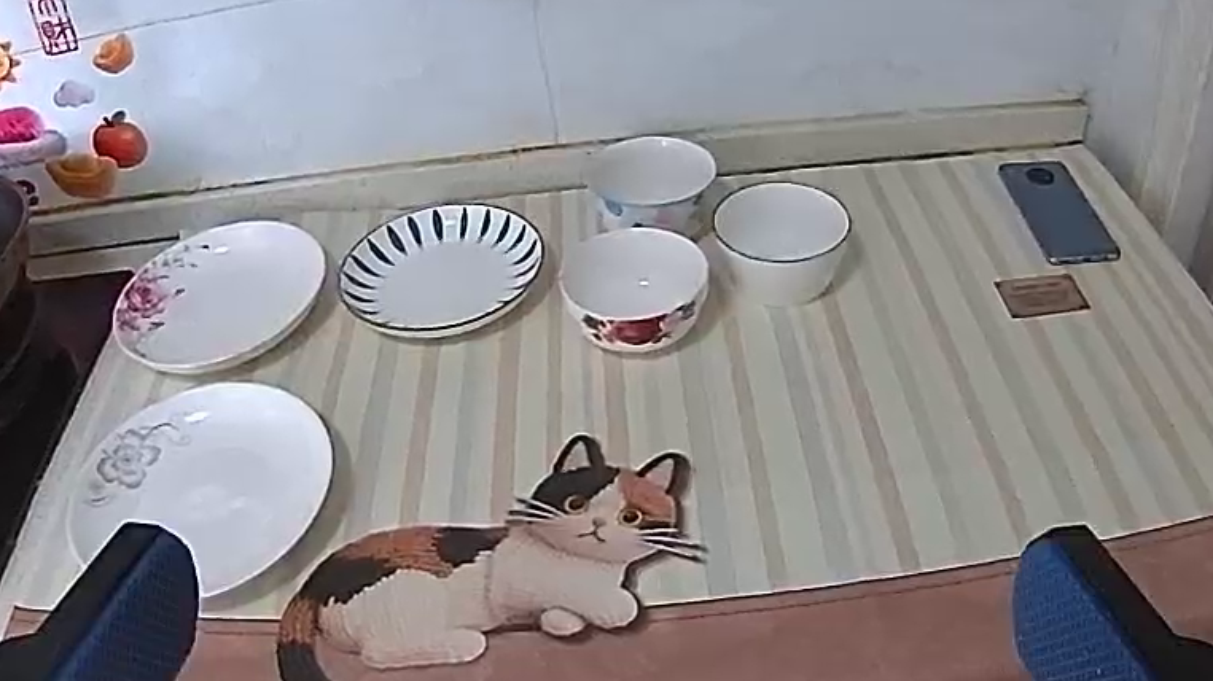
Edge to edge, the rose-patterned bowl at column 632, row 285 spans 11.1 centimeters.
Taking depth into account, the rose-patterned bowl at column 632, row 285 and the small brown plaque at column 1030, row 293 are 33.2 centimeters apart.
